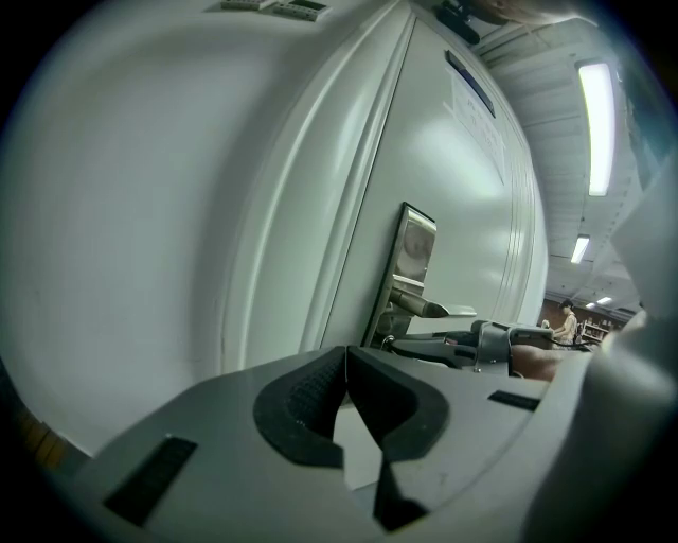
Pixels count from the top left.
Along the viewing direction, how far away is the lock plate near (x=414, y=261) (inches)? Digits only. 8.4
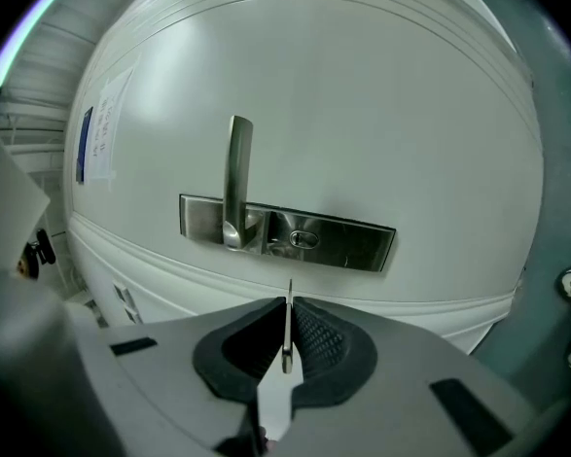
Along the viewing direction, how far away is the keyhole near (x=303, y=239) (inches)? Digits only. 7.4
